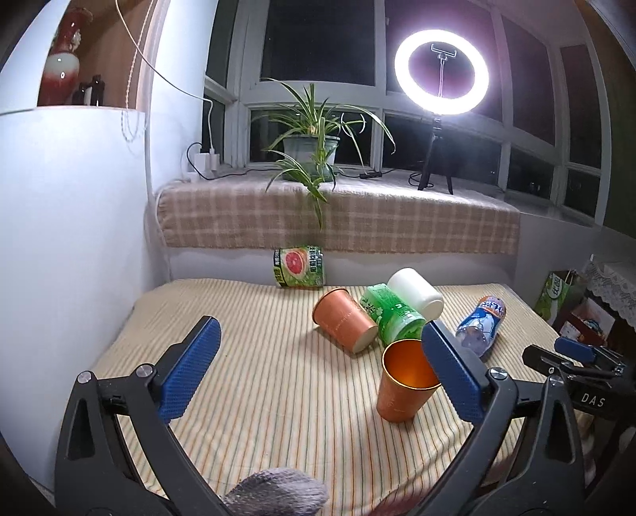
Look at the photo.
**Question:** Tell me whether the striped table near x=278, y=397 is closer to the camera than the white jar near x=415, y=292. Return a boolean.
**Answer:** true

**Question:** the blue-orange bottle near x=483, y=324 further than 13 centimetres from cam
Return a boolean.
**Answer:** true

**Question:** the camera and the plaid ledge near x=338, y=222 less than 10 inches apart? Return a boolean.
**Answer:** false

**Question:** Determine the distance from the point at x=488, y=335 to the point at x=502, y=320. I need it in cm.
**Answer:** Just about 8.8 centimetres.

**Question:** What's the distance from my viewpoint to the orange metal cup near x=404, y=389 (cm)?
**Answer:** Its depth is about 18.8 centimetres.

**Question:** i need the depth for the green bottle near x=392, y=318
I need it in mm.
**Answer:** Maybe 324 millimetres.

